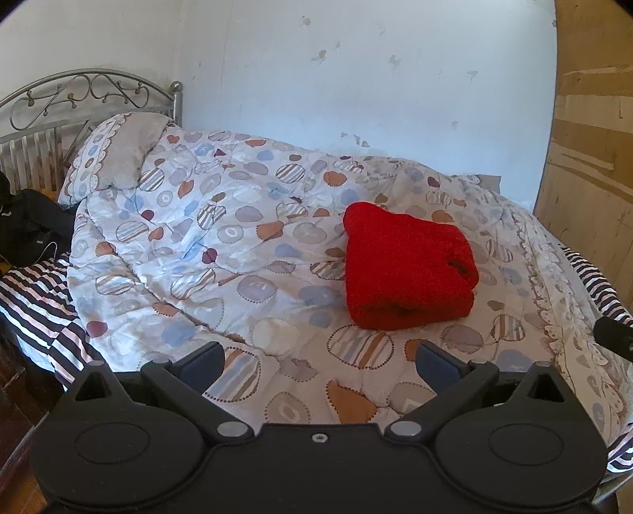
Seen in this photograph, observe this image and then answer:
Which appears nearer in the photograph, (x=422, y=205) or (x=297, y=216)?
(x=297, y=216)

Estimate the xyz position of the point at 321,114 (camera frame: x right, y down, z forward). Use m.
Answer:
(0.005, -0.907, 1.522)

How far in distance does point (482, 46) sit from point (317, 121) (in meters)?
1.108

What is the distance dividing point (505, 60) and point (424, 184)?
4.071 feet

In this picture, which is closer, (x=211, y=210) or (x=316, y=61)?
(x=211, y=210)

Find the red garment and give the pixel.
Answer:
(408, 269)

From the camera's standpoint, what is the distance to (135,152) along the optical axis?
717mm

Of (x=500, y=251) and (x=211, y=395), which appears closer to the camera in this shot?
(x=211, y=395)

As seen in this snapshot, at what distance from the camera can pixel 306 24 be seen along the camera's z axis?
1.253 m

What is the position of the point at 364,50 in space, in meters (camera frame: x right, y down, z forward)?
(0.241, -1.229, 1.287)

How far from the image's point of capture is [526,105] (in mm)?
1196

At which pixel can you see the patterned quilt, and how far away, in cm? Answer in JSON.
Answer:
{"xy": [222, 245], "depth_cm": 56.4}

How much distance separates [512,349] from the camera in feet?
1.213

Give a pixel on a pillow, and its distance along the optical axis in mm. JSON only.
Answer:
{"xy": [119, 154], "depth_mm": 691}

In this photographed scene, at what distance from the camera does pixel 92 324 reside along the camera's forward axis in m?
0.382

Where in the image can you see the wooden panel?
(594, 138)

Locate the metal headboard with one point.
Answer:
(79,95)

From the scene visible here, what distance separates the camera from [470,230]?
2.281 feet

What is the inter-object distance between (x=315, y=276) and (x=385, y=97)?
1382 millimetres

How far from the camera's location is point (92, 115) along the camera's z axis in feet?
3.209

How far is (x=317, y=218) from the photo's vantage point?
26.09 inches

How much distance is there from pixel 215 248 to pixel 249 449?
21.56 inches
